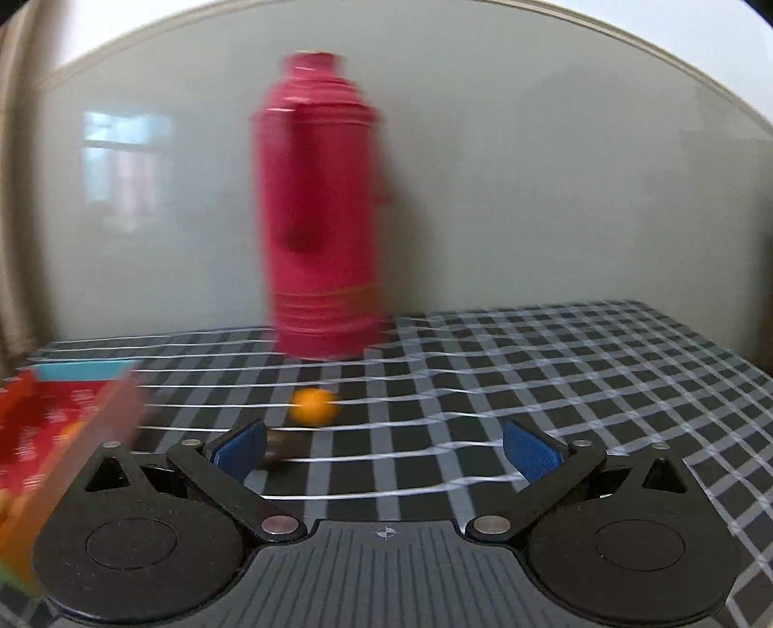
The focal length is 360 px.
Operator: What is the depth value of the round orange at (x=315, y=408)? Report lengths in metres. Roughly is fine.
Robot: Around 0.28m
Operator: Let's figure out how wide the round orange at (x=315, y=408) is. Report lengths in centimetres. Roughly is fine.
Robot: Around 4cm
